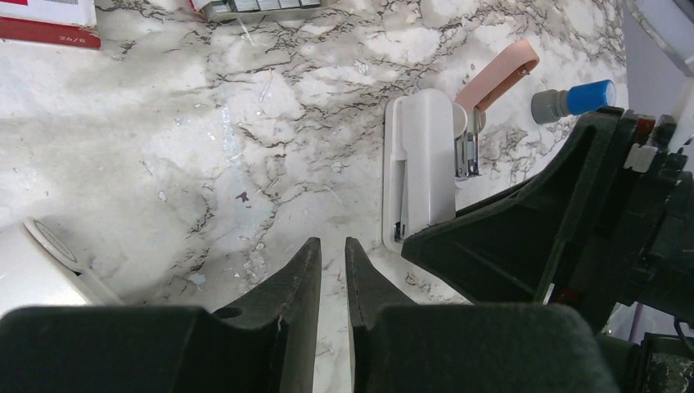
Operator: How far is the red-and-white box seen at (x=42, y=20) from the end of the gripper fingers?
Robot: Roughly 13.5 centimeters
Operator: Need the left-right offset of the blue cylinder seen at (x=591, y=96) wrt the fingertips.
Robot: 22.4 centimeters to the right
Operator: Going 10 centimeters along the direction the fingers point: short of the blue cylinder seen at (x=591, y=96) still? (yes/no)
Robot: Yes
